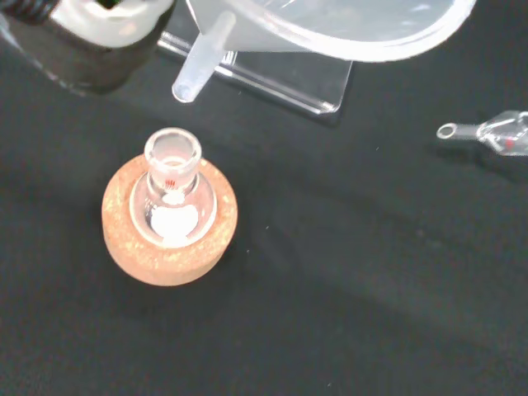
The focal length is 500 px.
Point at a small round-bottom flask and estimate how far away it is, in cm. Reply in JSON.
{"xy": [171, 212], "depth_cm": 28.6}
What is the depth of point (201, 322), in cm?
30.8
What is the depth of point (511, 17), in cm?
51.0
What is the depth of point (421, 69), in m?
0.446
